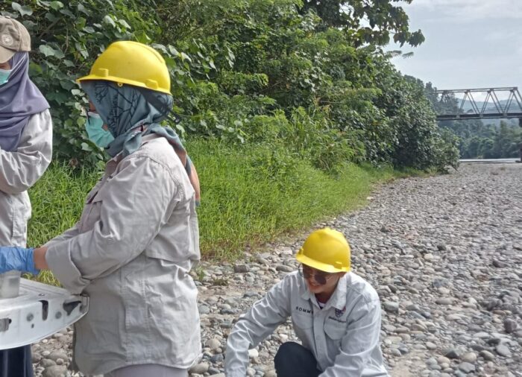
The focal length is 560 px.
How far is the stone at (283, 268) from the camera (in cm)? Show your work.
Opposite edges: (275, 267), (293, 270)
Physical size ≈ 17.0 cm
Size in the image = √((293 − 275)² + (270 − 267)²) = 18 px
Distance from the camera = focal length × physical size / size in the image = 560 × 17.0 / 18 = 528.9 cm
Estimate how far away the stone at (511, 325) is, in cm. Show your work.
Opposite edges: (508, 318), (508, 333)
Physical size ≈ 11.5 cm
Size in the image = 333 − 318 = 15 px
Distance from the camera = focal length × physical size / size in the image = 560 × 11.5 / 15 = 429.3 cm
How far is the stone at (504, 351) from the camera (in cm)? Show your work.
Opposite edges: (495, 347), (511, 354)
Physical size ≈ 11.4 cm
Size in the image = √((511 − 495)² + (354 − 347)²) = 17 px
Distance from the camera = focal length × physical size / size in the image = 560 × 11.4 / 17 = 375.5 cm
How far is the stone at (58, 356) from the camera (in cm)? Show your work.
Opposite edges: (48, 357), (68, 357)
Physical size ≈ 11.5 cm
Size in the image = 68 − 48 = 20 px
Distance from the camera = focal length × physical size / size in the image = 560 × 11.5 / 20 = 322.0 cm
